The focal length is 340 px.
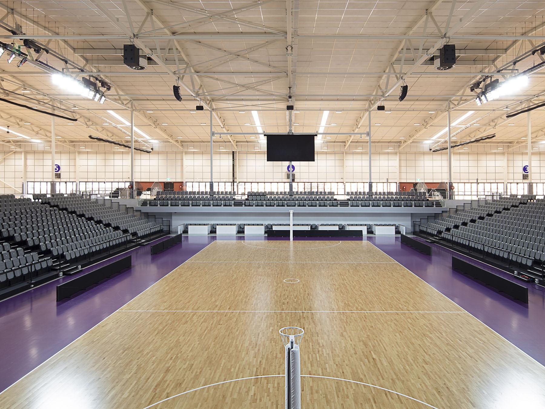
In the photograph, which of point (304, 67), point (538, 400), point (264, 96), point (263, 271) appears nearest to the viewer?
point (538, 400)

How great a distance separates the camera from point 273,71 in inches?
647

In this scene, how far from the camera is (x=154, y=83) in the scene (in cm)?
1838

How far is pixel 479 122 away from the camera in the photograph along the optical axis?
26593 millimetres

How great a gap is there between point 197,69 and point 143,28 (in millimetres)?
4435

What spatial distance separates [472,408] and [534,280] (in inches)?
325

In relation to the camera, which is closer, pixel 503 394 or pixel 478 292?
pixel 503 394

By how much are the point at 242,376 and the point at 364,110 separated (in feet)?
70.2

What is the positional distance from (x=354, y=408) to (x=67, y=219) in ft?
50.8

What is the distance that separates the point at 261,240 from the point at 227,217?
4.62 m

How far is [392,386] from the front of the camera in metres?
4.88

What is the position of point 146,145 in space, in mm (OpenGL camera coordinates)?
(-13264, 6270, -36546)

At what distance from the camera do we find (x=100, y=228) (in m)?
16.9

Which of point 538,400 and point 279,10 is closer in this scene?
point 538,400

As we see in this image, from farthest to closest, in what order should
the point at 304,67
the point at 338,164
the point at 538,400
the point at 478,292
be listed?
the point at 338,164 > the point at 304,67 > the point at 478,292 > the point at 538,400

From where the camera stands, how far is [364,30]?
40.7 feet

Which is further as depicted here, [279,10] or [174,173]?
[174,173]

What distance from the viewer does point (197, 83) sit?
1909 centimetres

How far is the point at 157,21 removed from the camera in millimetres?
11927

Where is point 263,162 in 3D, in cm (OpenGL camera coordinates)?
(-87, 461, -3676)

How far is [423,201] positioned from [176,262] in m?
16.6

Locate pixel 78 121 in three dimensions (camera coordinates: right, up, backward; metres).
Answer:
(-15.00, 6.44, -27.00)

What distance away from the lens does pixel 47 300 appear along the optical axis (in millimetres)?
9448
